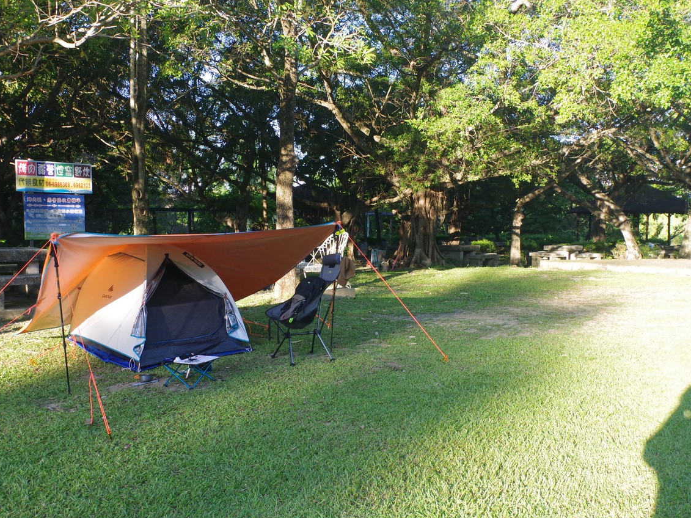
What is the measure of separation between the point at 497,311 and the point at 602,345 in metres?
2.51

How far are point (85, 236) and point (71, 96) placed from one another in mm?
11064

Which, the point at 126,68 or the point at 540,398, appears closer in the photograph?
the point at 540,398

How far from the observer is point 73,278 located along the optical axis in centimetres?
557

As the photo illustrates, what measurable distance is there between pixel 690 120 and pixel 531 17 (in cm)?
778

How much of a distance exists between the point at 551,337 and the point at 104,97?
1295cm

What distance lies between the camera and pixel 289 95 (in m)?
9.61

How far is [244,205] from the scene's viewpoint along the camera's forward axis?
61.5ft

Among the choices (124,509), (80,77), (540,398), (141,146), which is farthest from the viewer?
(80,77)

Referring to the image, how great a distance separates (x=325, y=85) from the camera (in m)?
12.7

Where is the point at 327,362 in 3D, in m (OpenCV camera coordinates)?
(-0.18, 1.03, 5.62)

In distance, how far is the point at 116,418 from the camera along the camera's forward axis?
4103mm

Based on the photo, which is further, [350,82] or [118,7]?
[350,82]

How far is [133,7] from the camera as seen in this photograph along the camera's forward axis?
6.50m

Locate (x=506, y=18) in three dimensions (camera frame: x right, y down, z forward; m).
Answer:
(3.18, -4.76, 11.20)

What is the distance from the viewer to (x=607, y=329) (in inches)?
276

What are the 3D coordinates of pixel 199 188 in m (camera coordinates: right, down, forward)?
(-4.88, -2.36, 18.90)

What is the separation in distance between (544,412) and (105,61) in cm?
1273

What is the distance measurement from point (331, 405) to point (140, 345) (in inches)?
82.7

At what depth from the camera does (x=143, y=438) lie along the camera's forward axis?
146 inches

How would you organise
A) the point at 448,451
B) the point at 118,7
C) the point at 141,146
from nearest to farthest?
the point at 448,451, the point at 118,7, the point at 141,146

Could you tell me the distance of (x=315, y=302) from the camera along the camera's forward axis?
5.91m
